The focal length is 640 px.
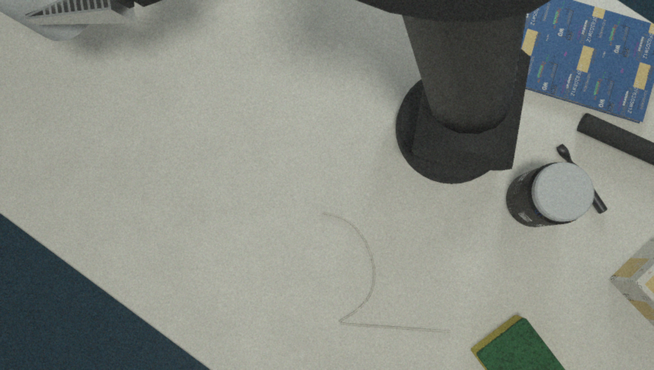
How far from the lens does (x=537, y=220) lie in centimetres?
71.3

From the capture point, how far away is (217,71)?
2.691ft

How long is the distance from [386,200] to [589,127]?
0.260 meters

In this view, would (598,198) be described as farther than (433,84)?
Yes

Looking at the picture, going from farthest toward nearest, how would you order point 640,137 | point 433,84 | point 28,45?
point 28,45
point 640,137
point 433,84

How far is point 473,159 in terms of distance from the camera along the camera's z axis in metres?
0.658

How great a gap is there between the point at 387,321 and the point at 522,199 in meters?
0.219

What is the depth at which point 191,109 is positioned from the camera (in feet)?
2.678

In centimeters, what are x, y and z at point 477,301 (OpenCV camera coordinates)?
(18.4, 14.2, 78.5)

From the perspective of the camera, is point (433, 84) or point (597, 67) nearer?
point (433, 84)

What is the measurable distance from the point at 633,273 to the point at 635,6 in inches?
43.17

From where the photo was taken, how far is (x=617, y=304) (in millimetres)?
780

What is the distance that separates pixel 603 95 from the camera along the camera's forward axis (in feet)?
2.611

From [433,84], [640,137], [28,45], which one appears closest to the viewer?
[433,84]

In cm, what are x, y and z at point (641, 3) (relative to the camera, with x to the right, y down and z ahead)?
(77.8, -45.0, 159.6)

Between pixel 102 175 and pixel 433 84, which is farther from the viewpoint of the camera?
pixel 102 175

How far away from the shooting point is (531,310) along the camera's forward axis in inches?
30.79

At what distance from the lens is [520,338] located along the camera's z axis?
2.426 ft

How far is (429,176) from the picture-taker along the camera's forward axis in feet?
2.537

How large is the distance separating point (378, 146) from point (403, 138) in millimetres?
45

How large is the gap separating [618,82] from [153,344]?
1.189 m

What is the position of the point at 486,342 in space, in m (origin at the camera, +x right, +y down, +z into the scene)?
(0.186, 0.185, 0.754)

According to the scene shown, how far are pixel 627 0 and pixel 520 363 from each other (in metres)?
1.205
